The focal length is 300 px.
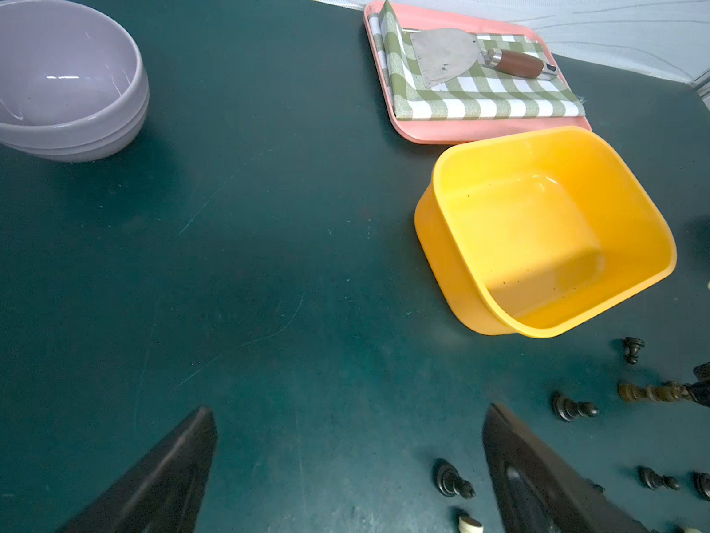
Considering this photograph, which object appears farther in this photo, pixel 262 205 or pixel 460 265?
pixel 262 205

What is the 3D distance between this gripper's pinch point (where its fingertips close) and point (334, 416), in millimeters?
138

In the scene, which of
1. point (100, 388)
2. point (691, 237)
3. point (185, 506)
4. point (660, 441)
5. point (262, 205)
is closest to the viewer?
point (185, 506)

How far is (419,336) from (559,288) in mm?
169

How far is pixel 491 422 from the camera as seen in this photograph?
93 millimetres

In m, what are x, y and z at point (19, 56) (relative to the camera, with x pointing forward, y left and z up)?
(0.216, 0.255, 0.150)

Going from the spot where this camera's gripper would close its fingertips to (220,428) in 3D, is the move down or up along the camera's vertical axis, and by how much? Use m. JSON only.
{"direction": "down", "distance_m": 0.053}

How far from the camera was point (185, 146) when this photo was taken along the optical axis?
26.3cm

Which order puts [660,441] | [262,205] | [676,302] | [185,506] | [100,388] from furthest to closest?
[676,302] > [660,441] > [262,205] > [100,388] > [185,506]

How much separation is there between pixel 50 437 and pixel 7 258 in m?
0.12

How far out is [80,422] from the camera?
182 millimetres

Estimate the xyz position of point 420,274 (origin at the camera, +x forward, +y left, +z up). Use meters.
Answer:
(0.282, -0.061, -0.007)

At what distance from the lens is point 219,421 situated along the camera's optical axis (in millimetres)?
202

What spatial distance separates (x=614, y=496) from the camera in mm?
259

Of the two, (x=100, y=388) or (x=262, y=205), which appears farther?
(x=262, y=205)

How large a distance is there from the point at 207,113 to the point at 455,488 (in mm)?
363

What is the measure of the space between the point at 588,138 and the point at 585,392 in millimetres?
235

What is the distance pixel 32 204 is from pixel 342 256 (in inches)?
9.35

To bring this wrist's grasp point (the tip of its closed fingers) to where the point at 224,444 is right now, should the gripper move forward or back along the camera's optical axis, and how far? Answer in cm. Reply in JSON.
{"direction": "forward", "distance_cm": 10.2}

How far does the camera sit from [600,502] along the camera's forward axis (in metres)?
0.06

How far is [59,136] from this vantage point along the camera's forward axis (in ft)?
0.60

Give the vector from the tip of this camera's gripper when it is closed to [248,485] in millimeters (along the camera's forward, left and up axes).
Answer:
(98, 67, -84)

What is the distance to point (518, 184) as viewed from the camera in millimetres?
355

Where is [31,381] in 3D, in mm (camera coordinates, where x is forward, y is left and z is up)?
(182, 202, -67)

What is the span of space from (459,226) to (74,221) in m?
0.33

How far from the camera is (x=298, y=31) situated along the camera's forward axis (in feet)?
1.16

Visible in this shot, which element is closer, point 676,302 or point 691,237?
point 676,302
